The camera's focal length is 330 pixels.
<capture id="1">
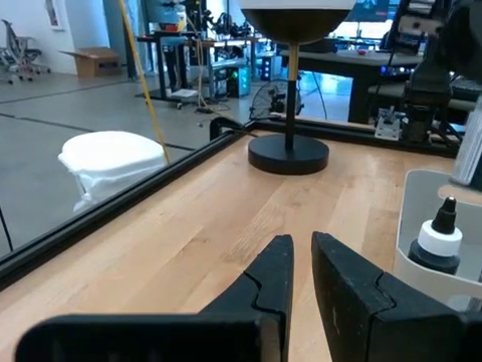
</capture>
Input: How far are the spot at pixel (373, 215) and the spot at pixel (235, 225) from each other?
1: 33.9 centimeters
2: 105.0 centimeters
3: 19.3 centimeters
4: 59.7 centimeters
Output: 3
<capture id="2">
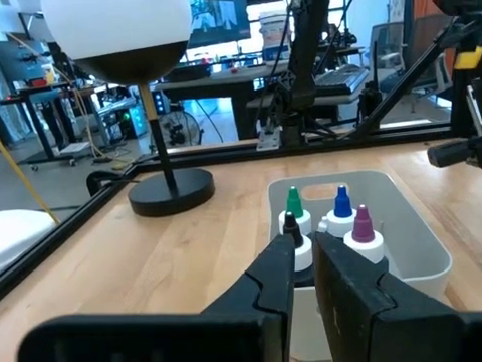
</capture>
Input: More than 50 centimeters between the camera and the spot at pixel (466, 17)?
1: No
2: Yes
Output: 1
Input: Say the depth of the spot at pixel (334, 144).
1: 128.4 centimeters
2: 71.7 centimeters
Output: 2
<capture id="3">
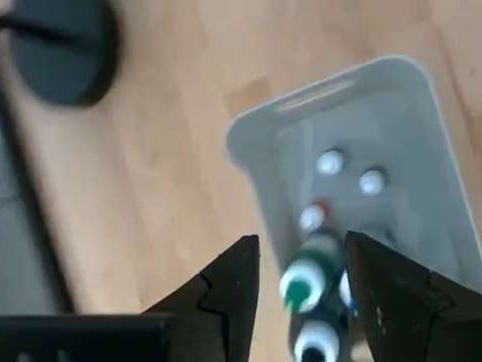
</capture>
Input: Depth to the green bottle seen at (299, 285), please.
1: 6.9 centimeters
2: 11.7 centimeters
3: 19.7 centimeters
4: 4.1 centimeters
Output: 3
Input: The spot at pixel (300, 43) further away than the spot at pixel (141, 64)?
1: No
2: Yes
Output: 1
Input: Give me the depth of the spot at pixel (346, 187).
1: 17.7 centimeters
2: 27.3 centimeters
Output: 2
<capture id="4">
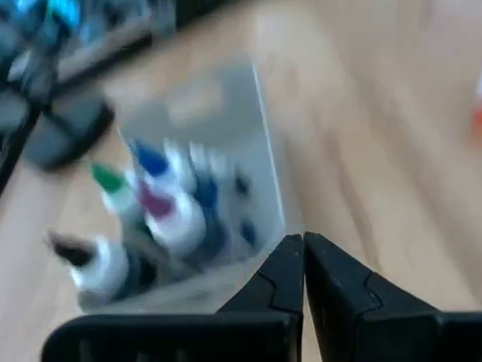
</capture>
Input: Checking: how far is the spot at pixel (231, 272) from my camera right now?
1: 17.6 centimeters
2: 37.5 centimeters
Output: 1
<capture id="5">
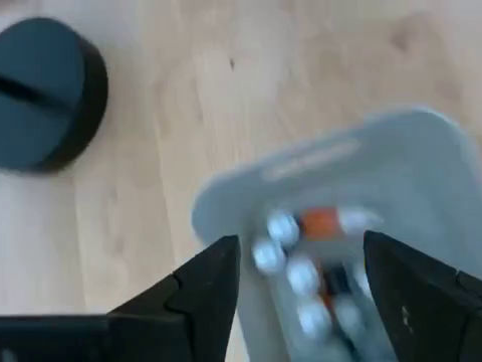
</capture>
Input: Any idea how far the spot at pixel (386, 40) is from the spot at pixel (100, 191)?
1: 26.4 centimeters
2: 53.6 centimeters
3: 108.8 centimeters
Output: 1
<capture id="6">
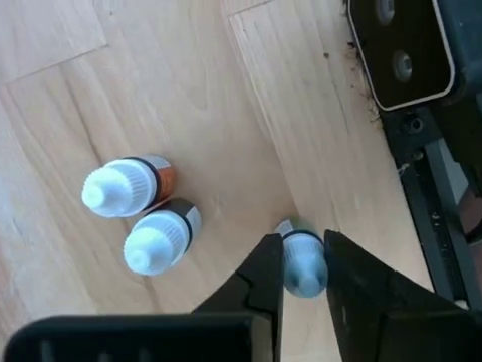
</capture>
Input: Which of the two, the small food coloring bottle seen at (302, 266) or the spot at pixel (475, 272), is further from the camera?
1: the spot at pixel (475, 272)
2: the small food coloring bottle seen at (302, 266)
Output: 1
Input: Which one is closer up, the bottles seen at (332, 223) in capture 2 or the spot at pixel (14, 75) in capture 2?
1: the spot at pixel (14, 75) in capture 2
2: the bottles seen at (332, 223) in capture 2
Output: 2
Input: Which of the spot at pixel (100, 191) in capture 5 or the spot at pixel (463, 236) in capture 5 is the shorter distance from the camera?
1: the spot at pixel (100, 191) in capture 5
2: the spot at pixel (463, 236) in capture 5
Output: 2
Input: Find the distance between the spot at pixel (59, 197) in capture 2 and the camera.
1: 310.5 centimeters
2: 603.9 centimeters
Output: 1
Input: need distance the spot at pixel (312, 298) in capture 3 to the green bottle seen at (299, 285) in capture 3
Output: 1.1 centimeters.
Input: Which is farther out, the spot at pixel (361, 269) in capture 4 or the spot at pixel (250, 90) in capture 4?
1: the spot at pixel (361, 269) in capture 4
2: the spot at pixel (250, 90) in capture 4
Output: 2
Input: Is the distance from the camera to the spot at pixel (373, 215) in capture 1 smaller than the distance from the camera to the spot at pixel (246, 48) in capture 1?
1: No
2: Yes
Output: 2
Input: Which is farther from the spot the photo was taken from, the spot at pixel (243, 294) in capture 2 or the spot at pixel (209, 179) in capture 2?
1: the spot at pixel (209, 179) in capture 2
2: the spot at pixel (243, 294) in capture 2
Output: 1
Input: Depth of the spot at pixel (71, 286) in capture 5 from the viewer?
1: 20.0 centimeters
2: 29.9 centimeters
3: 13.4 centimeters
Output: 2
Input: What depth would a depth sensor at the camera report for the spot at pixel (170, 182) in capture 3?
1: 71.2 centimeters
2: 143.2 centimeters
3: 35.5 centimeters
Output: 3
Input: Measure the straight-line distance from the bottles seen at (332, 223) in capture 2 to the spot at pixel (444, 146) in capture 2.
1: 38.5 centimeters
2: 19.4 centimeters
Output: 2
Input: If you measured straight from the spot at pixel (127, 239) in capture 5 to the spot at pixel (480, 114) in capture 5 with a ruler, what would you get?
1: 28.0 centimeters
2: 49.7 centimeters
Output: 1
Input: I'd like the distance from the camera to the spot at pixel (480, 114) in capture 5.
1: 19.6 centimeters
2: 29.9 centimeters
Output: 1
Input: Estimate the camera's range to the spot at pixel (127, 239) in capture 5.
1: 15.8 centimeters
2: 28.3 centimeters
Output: 2
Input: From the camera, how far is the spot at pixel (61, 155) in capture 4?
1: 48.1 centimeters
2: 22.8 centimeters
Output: 1
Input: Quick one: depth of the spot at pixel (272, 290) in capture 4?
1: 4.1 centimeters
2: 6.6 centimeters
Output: 2
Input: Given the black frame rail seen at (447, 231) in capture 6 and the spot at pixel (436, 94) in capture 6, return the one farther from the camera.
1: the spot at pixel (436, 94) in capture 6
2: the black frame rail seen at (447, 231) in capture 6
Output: 2
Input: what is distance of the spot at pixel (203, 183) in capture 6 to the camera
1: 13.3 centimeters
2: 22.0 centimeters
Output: 1
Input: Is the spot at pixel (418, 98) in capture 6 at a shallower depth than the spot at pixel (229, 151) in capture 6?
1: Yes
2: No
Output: 1
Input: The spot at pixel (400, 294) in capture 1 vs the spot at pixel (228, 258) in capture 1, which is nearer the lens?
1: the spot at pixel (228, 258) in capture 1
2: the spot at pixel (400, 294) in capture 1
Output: 2
